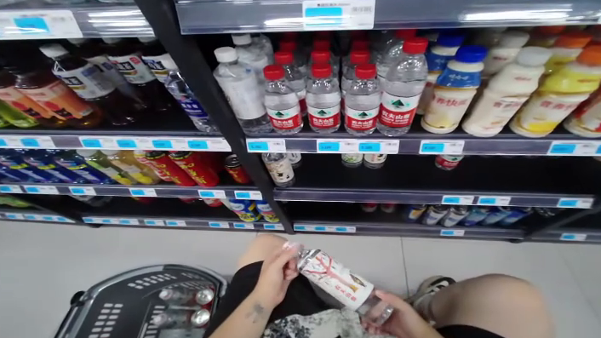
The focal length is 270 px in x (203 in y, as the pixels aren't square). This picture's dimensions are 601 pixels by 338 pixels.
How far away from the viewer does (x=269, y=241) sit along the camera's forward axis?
64.5 cm

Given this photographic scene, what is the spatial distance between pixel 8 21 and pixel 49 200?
1195mm

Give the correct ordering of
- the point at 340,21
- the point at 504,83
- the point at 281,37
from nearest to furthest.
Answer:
1. the point at 340,21
2. the point at 504,83
3. the point at 281,37

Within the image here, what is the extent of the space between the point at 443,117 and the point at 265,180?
46.2 centimetres

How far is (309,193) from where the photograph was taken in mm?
851

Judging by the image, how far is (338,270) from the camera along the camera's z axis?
0.496 m

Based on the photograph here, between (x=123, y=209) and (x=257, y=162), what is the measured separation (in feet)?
3.189

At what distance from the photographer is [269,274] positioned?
500 millimetres

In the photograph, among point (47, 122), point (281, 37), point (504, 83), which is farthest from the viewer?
point (47, 122)

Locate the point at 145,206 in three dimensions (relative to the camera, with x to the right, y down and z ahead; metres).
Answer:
(-0.671, 0.210, 1.264)

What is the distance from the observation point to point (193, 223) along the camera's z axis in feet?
3.835

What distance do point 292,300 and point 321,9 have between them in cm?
61.0

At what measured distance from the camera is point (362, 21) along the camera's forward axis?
27.9cm

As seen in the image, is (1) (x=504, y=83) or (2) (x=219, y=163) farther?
(2) (x=219, y=163)

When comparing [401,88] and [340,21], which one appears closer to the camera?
[340,21]

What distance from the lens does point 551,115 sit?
40.5 cm

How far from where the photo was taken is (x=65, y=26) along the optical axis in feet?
1.096

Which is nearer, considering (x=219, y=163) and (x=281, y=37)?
(x=281, y=37)

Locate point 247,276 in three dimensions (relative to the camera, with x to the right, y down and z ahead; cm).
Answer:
(-9.9, 27.2, 56.1)

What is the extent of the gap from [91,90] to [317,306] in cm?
66.9

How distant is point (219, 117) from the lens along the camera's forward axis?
46.4 centimetres

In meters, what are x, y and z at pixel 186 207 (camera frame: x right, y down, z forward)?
(-0.501, 0.218, 1.270)

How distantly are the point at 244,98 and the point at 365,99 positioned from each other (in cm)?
24.0
